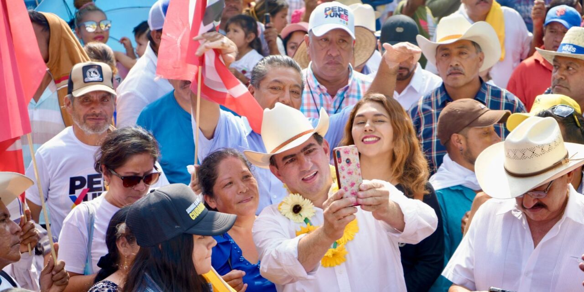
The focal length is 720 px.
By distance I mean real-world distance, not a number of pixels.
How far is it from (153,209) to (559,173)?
198 centimetres

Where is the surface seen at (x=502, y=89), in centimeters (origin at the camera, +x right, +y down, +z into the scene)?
(180, -48, 613)

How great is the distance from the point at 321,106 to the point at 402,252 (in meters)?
2.33

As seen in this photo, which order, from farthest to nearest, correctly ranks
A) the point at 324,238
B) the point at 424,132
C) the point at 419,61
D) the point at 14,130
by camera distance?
the point at 419,61
the point at 424,132
the point at 14,130
the point at 324,238

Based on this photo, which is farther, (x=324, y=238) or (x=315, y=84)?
(x=315, y=84)

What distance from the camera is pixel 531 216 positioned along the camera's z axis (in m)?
3.65

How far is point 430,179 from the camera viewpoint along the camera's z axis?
5.06 m

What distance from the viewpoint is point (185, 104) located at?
228 inches

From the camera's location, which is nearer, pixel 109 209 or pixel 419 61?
pixel 109 209

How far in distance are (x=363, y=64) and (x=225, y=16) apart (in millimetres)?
2306

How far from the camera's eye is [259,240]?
3848mm

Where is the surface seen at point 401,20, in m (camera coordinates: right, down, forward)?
(1.12, -1.29, 7.36)

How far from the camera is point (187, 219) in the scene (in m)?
3.31

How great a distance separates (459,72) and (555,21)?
174 cm

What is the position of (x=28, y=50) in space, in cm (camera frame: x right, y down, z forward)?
(-178, -64, 484)

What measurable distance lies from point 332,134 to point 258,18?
417 cm

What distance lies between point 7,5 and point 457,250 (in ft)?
10.6

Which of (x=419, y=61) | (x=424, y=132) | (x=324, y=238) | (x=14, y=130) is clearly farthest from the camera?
(x=419, y=61)

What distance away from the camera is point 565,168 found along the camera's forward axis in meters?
3.54

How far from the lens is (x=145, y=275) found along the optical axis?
3252 millimetres

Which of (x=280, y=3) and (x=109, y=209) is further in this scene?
(x=280, y=3)

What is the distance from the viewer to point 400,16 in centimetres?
745

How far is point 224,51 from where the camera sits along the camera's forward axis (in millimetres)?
4996
